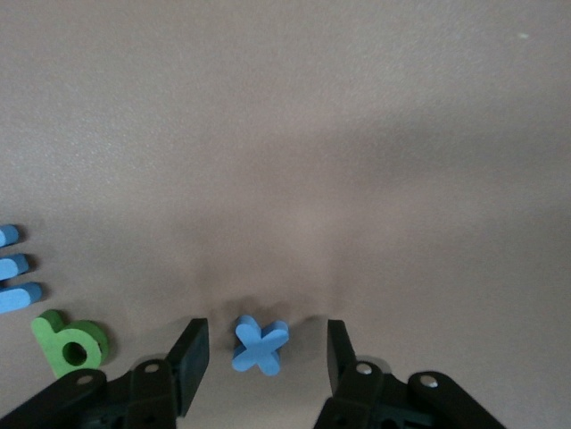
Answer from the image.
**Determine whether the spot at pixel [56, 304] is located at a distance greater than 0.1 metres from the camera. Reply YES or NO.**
YES

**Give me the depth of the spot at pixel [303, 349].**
Around 0.166 metres.

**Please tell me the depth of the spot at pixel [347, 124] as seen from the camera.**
0.148 metres.

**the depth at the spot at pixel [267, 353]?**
That's 0.158 metres.

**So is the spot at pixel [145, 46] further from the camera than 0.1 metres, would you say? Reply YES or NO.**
YES

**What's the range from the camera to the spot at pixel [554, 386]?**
The spot at pixel [554, 386] sits about 0.176 metres away.

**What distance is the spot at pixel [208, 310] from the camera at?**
Roughly 0.160 metres.

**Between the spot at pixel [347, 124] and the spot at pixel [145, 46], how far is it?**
They're about 0.088 metres apart.

